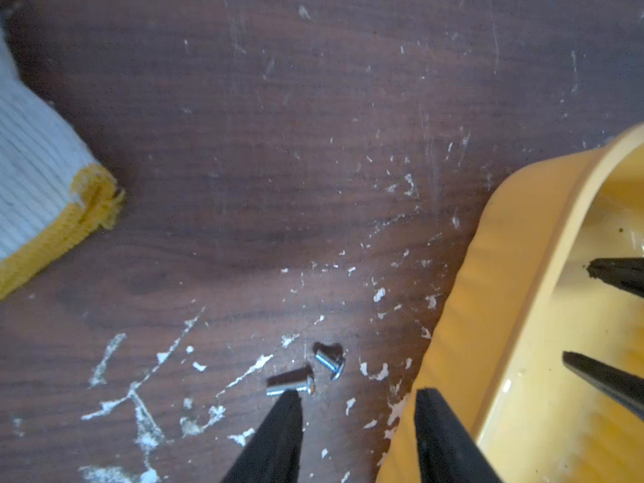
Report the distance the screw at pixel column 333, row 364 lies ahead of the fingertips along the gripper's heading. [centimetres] Roughly 4.3 cm.
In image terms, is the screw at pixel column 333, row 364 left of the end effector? Yes.
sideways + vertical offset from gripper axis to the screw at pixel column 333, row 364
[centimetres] Left: 1.1 cm and down: 3.2 cm.
